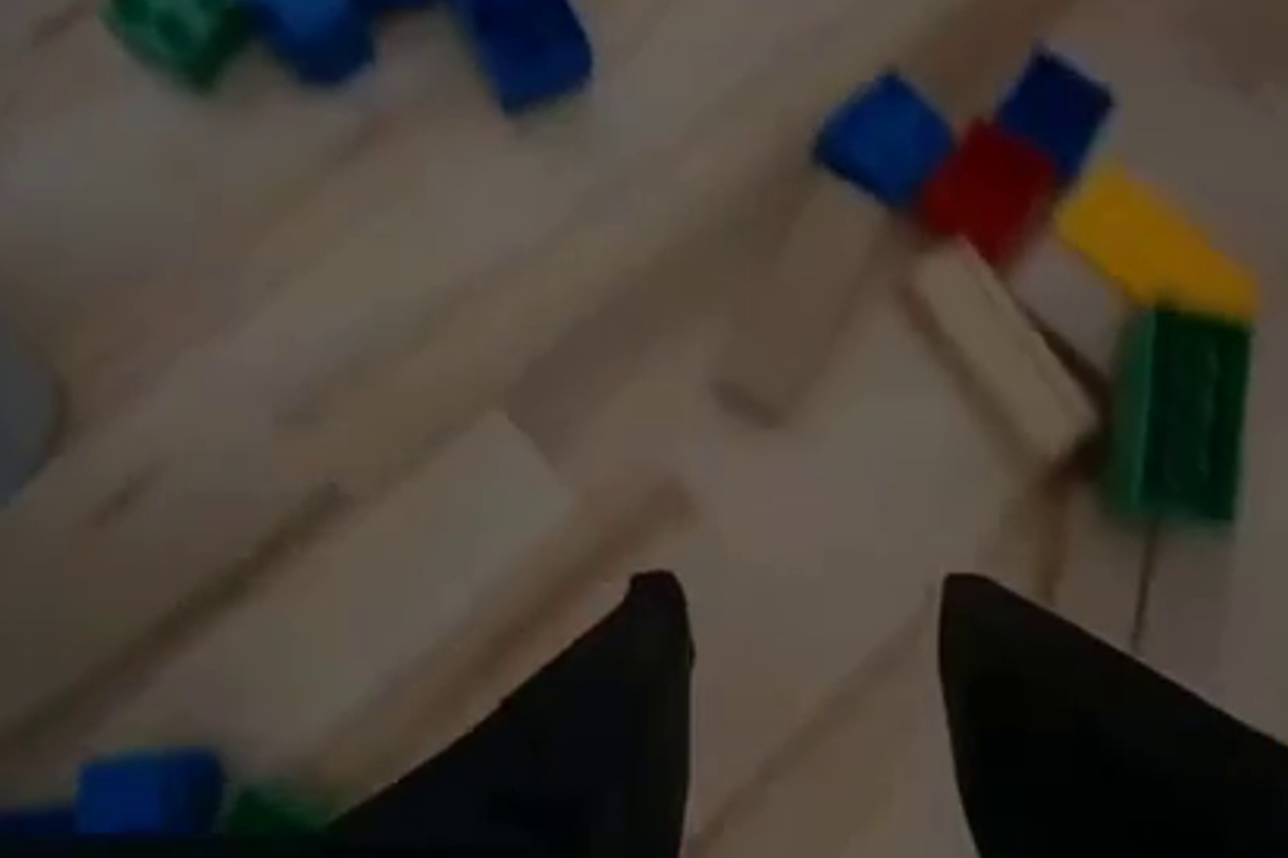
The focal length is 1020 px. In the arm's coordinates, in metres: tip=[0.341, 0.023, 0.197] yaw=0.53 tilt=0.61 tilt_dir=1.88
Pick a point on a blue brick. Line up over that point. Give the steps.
Blue brick: pixel (888, 133)
Spot straight below the gripper: (665, 681)
Error right in the image: about 0.065 m
Error up in the image: about 0.168 m
Image right, in the arm's axes = (cos(yaw), sin(yaw)) = (cos(0.53), sin(0.53)) = (0.863, 0.506)
Image up, in the arm's axes = (-sin(yaw), cos(yaw)) = (-0.506, 0.863)
Move = error right * image right + error up * image up = 0.065 * (0.863, 0.506) + 0.168 * (-0.506, 0.863) = (-0.029, 0.178) m
Target = tip + move = (0.341, 0.023) + (-0.029, 0.178) = (0.312, 0.201) m
Distance to move = sqrt((-0.029)^2 + 0.178^2) = 0.180 m
Lined up already (within 0.02 m)? 0.180 >= 0.02, so no
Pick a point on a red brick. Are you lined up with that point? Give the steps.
Red brick: pixel (985, 198)
Spot straight below the gripper: (665, 681)
Error right in the image: about 0.095 m
Error up in the image: about 0.146 m
Image right, in the arm's axes = (cos(yaw), sin(yaw)) = (cos(0.53), sin(0.53)) = (0.863, 0.506)
Image up, in the arm's axes = (-sin(yaw), cos(yaw)) = (-0.506, 0.863)
Move = error right * image right + error up * image up = 0.095 * (0.863, 0.506) + 0.146 * (-0.506, 0.863) = (0.008, 0.174) m
Target = tip + move = (0.341, 0.023) + (0.008, 0.174) = (0.349, 0.197) m
Distance to move = sqrt(0.008^2 + 0.174^2) = 0.174 m
Lined up (within 0.02 m)? 0.174 >= 0.02, so no
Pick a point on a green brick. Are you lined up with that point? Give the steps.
Green brick: pixel (1186, 352)
Spot straight below the gripper: (665, 681)
Error right in the image: about 0.148 m
Error up in the image: about 0.094 m
Image right, in the arm's axes = (cos(yaw), sin(yaw)) = (cos(0.53), sin(0.53)) = (0.863, 0.506)
Image up, in the arm's axes = (-sin(yaw), cos(yaw)) = (-0.506, 0.863)
Move = error right * image right + error up * image up = 0.148 * (0.863, 0.506) + 0.094 * (-0.506, 0.863) = (0.080, 0.156) m
Target = tip + move = (0.341, 0.023) + (0.080, 0.156) = (0.421, 0.179) m
Distance to move = sqrt(0.080^2 + 0.156^2) = 0.175 m
Lined up (within 0.02 m)? 0.175 >= 0.02, so no
